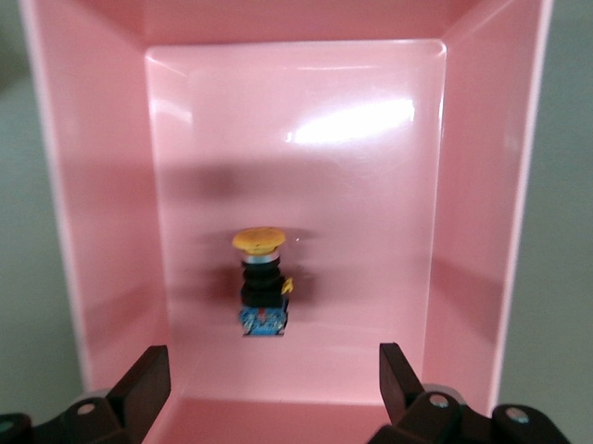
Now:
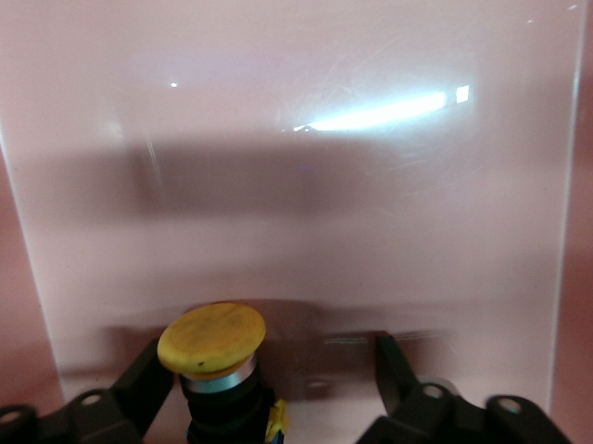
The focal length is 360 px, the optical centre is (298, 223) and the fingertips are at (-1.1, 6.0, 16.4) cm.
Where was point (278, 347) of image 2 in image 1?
[289, 254]
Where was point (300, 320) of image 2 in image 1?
[301, 241]
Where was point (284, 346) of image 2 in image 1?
[292, 254]
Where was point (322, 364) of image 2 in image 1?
[311, 266]
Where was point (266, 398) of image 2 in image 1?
[281, 277]
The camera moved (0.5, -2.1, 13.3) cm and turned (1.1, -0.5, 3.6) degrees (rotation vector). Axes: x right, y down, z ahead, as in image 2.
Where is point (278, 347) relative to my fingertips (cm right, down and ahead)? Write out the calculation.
In image 1: (289, 254)
Lens distortion: small
Without the rotation = (289, 254) rotated by (-1.1, 0.5, -3.6) degrees = (294, 261)
Shift in y = 261 − 347 = -86 px
Pixels from centre = 261 − 223 = 38 px
Depth = (focal length × move down − pixels from centre × move ahead) / shift = (360 × (-2.1) − 38 × 13.3) / (-86) = (-756 − 505.4) / (-86) = -1261.4 / (-86) = 14.7 cm
Right of the camera = (x − centre x) × depth / focal length = (278 − 298) × 14.7 / 360 = -0.8 cm
Down from the camera = (y − centre y) × depth / focal length = (347 − 223) × 14.7 / 360 = 5.1 cm
From the fingertips = (right, down, depth) − fingertips = (-0.8, 5.1, 14.7) − (-1.1, 6.0, 16.4) = (0.3, -0.9, -1.7) cm
Between the fingers? maybe
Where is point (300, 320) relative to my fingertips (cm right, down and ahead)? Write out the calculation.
In image 1: (301, 241)
Lens distortion: small
Without the rotation = (301, 241) rotated by (-1.1, 0.5, -3.6) degrees = (305, 248)
Shift in y = 248 − 320 = -72 px
Pixels from centre = 248 − 223 = 25 px
Depth = (focal length × move down − pixels from centre × move ahead) / shift = (360 × (-2.1) − 25 × 13.3) / (-72) = (-756 − 332.5) / (-72) = -1088.5 / (-72) = 15.1 cm
Right of the camera = (x − centre x) × depth / focal length = (300 − 298) × 15.1 / 360 = 0.1 cm
Down from the camera = (y − centre y) × depth / focal length = (320 − 223) × 15.1 / 360 = 4.1 cm
From the fingertips = (right, down, depth) − fingertips = (0.1, 4.1, 15.1) − (-1.1, 6.0, 16.4) = (1.2, -1.9, -1.3) cm
Between the fingers? no
